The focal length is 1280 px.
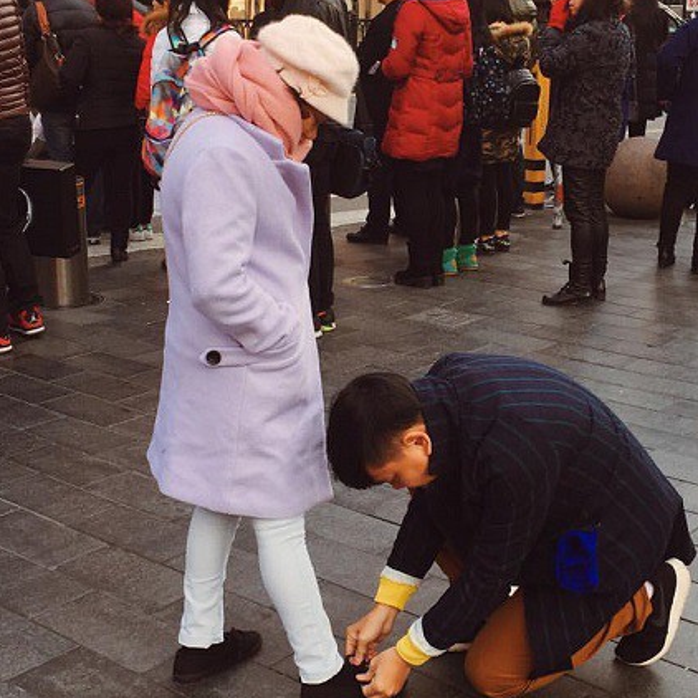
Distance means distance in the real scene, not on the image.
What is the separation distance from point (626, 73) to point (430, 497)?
4833 mm

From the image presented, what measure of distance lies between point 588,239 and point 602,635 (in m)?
4.40

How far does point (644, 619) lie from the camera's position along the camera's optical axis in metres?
3.39

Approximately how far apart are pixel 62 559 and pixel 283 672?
1027 millimetres

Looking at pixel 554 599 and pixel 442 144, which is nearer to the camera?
pixel 554 599

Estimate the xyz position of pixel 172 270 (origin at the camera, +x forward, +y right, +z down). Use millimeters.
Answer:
(3126, -426, -191)

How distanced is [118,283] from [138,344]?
136 centimetres

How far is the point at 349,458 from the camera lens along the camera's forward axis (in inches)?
110

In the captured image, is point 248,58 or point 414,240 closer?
point 248,58

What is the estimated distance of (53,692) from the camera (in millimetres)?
3434

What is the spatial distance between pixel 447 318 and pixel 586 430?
13.8 ft

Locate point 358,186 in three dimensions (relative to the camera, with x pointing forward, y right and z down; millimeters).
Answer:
(5110, 37, -651)

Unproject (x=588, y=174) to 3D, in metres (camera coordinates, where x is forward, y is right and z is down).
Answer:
(7.39, 1.39, -1.02)

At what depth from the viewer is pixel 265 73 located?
2.99 m

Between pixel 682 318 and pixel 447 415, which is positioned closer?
pixel 447 415

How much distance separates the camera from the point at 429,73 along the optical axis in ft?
24.0

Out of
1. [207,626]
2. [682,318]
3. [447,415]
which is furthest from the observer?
[682,318]

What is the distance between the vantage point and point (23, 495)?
15.5 feet

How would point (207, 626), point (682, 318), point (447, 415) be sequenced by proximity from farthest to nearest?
point (682, 318)
point (207, 626)
point (447, 415)

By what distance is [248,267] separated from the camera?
303 centimetres

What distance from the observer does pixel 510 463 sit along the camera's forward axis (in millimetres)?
2833

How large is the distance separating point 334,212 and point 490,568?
25.6ft

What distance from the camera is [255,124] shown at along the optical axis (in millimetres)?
3002
